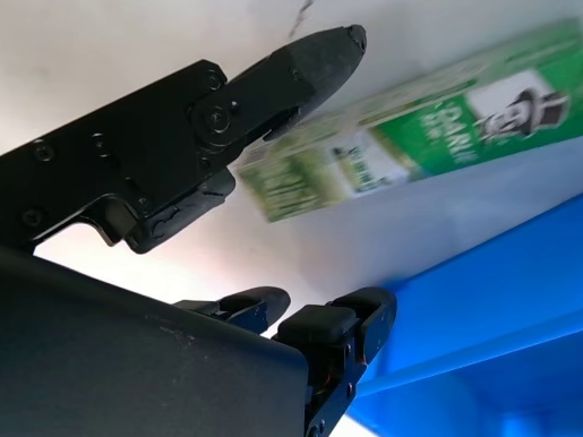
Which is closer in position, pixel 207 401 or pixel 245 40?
pixel 207 401

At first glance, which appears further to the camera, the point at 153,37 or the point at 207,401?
the point at 153,37

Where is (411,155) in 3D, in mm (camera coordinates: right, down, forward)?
(47, -25, 180)

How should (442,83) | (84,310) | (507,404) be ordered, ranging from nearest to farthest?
(84,310) → (442,83) → (507,404)

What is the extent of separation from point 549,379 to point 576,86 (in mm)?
182

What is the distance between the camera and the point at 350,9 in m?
0.18

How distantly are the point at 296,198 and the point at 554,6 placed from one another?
12.1 centimetres

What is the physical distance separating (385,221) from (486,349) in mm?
86

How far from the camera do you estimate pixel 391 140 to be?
0.584 ft

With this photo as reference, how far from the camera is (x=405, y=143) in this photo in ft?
0.58

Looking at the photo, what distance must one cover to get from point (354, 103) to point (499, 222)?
9.2cm

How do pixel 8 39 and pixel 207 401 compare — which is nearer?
pixel 207 401

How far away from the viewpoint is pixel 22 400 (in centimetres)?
5.1

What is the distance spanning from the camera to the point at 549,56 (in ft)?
0.49

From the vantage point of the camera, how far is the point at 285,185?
0.20 meters

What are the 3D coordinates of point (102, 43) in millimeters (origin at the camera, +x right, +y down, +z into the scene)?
(-88, -81, 206)

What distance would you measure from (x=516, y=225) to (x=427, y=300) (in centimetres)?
5.6

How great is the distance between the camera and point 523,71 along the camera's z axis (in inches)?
5.99

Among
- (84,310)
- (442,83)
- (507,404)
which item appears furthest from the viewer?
(507,404)

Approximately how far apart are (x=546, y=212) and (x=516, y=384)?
0.380 feet

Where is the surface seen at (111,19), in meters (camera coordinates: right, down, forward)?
(-0.080, -0.088, 0.199)

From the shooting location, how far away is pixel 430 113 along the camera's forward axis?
0.17 metres

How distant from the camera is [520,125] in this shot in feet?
0.53
